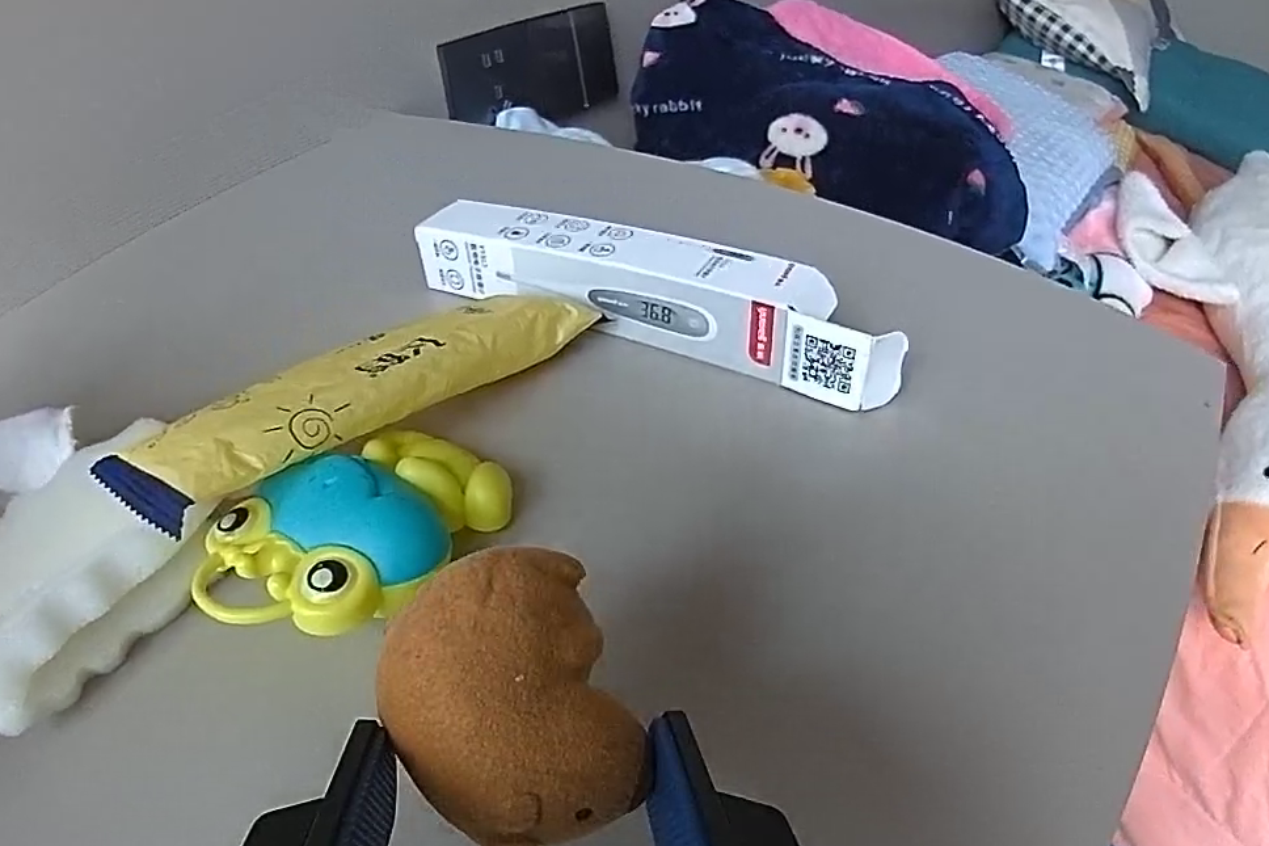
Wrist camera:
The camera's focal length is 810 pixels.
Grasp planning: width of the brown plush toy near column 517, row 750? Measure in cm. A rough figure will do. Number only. 3
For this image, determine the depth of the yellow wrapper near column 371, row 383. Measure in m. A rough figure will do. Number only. 0.19
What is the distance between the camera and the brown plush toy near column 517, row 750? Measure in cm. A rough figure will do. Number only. 10
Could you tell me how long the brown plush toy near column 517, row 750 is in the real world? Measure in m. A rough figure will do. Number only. 0.04
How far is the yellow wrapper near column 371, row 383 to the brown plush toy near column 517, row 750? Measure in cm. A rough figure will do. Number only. 12
